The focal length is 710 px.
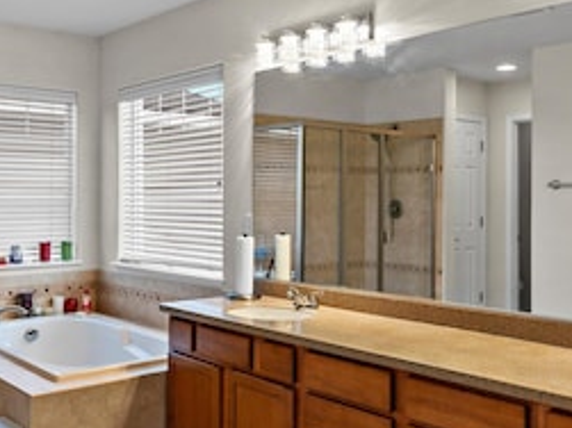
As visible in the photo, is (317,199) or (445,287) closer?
(445,287)

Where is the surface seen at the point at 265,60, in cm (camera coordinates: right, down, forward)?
(-11, -80, 366)

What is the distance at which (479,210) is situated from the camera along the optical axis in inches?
108

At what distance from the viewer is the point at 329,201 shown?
3.40m

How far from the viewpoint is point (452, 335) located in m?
2.67

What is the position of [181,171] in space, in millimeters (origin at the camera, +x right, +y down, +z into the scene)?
(-657, -261, 4342)

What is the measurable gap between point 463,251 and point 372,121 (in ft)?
2.46

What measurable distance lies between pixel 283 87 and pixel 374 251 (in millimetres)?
994

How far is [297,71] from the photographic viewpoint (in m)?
3.50

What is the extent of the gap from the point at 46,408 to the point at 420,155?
1.95 m

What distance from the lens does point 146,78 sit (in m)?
4.54

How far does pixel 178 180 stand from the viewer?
4364 mm

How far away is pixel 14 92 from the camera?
4669mm

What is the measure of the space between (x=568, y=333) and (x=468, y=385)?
0.57 meters

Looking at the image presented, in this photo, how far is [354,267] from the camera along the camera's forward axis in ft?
10.7

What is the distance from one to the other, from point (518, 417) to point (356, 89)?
68.0 inches

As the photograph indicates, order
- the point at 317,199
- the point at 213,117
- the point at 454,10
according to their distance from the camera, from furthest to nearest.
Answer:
the point at 213,117, the point at 317,199, the point at 454,10

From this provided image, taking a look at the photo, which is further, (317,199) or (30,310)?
(30,310)

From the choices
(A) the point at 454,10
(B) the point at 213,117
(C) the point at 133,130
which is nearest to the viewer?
(A) the point at 454,10

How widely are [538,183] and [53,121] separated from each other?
11.4 feet

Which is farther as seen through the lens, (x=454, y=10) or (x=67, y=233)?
(x=67, y=233)

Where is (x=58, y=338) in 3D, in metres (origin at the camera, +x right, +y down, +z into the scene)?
(-1.48, 0.80, 4.49)

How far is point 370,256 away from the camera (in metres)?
3.19
